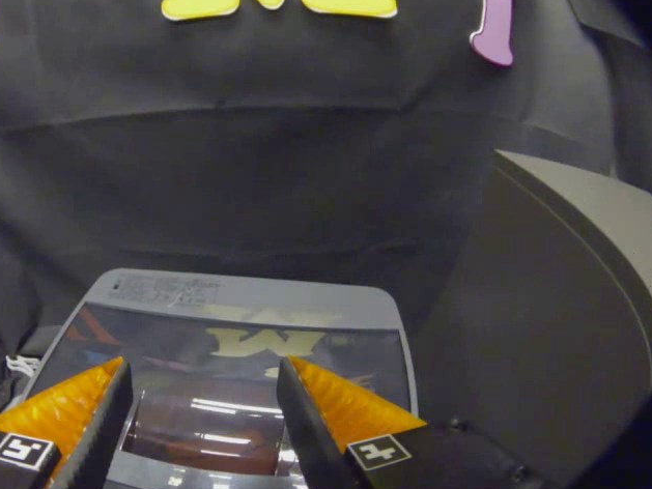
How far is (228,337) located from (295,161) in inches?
14.52

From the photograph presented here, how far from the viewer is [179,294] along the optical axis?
31.3 centimetres

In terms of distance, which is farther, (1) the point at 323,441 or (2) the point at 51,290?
(2) the point at 51,290

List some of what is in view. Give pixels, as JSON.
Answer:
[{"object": "grey curved panel", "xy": [617, 239]}, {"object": "grey top-loading washing machine", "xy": [254, 291]}]

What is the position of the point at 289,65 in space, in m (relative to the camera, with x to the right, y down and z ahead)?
(-0.033, -0.313, 0.446)

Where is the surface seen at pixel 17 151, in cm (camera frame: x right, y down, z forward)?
(-58.9, -21.8, 42.2)

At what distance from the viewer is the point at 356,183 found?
1.972ft

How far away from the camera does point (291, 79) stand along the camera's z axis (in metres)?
0.461

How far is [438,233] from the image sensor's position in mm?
708

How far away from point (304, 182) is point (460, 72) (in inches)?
15.36

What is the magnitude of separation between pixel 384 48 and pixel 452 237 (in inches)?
18.28

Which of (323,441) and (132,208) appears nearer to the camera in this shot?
(323,441)

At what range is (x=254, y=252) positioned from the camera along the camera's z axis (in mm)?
667

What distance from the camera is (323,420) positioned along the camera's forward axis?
0.100 metres

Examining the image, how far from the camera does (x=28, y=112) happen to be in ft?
1.247

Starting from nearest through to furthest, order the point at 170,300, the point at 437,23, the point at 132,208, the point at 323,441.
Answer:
the point at 323,441
the point at 170,300
the point at 437,23
the point at 132,208

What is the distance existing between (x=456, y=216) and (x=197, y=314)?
22.87 inches

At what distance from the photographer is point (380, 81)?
485 millimetres
